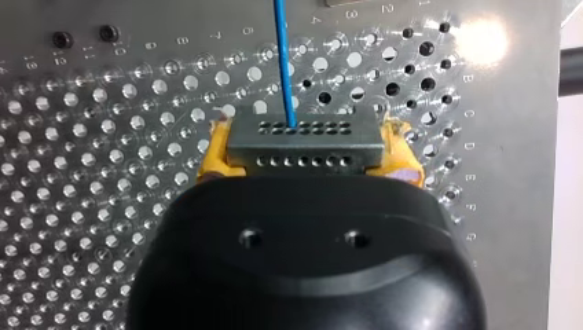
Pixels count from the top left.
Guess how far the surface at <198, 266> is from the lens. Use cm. 7.4
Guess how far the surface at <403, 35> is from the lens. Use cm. 23.7
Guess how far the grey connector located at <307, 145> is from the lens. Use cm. 12.0
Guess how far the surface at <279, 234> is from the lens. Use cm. 7.9
